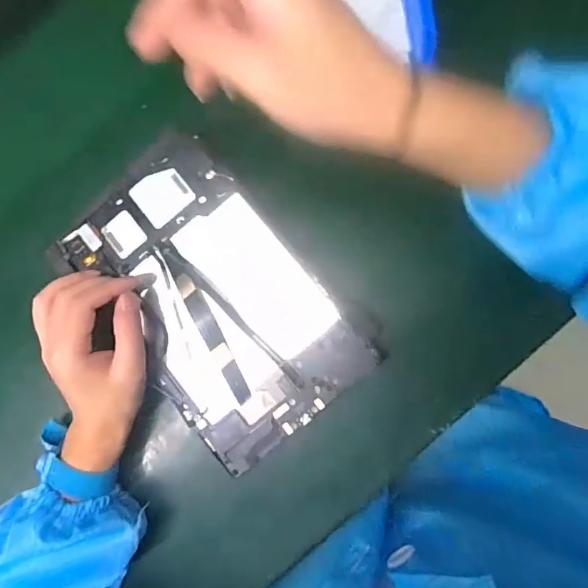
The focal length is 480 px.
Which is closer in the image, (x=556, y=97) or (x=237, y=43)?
(x=237, y=43)

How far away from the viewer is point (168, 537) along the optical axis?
403 millimetres

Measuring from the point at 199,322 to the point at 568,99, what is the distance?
0.911 feet

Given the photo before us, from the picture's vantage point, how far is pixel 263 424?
36.9 cm

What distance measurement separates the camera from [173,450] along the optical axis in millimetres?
418

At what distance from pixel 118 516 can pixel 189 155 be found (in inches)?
11.26

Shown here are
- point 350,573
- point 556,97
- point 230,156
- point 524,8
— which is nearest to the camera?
point 556,97

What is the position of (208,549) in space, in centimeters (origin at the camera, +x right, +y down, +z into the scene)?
(-7.1, 21.3, 40.0)

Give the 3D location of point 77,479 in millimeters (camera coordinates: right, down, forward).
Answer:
(-167, 143, 368)

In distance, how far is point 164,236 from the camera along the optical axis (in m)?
0.388

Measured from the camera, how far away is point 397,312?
411mm

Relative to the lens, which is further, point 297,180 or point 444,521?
point 297,180

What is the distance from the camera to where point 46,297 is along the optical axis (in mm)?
351

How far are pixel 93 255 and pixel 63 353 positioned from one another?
0.095 meters

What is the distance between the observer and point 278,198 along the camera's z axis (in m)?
0.420

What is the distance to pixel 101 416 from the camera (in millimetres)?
353

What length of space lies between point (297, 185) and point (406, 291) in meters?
0.131

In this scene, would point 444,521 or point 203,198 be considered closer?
point 444,521

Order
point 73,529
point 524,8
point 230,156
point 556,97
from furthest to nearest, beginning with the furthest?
point 524,8
point 230,156
point 73,529
point 556,97

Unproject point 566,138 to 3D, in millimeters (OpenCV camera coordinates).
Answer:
(134, -76, 234)

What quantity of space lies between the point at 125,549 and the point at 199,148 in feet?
1.036

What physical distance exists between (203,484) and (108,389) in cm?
13.1

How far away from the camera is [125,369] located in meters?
0.354
